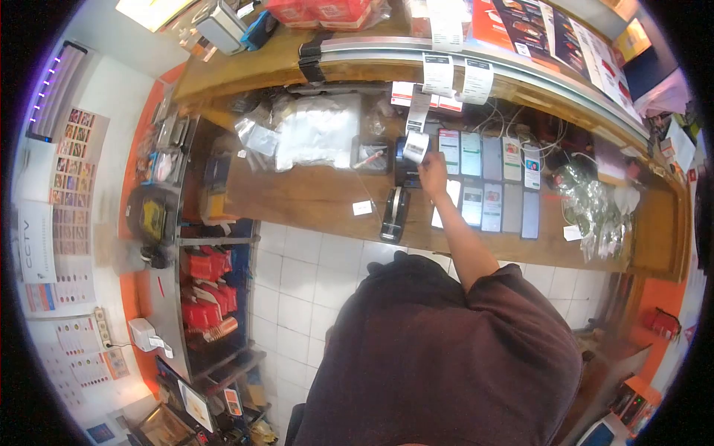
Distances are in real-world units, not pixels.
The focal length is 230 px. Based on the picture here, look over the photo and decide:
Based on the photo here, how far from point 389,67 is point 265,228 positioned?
66.51 inches

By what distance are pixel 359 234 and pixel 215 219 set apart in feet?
4.78

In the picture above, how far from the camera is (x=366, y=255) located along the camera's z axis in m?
1.58

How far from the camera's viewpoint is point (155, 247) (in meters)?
0.90

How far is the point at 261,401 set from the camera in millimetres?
1438

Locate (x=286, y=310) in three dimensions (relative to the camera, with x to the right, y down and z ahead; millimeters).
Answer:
(-625, 760, 1690)

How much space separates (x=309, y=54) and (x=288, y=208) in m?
0.56

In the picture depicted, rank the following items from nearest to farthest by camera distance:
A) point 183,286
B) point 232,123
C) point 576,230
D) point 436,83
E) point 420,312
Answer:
point 420,312 → point 436,83 → point 576,230 → point 232,123 → point 183,286

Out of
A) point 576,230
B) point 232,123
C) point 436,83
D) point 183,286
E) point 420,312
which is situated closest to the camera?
point 420,312

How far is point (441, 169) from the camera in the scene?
58.6 cm

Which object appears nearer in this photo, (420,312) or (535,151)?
(420,312)

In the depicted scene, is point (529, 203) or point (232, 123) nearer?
point (529, 203)

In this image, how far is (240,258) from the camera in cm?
162.1

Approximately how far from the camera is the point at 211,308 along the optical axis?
4.727 ft

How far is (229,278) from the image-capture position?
159.2cm

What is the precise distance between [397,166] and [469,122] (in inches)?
11.82

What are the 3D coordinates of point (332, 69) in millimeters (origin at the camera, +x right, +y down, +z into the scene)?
(-64, -305, 399)

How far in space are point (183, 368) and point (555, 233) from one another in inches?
84.00

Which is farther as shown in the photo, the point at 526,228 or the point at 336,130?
the point at 336,130

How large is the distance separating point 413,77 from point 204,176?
190.2 centimetres

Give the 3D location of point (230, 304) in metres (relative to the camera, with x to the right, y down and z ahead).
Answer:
(-1.086, 0.715, 1.549)

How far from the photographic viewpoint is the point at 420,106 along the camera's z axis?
625mm

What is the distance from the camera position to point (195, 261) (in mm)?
1416
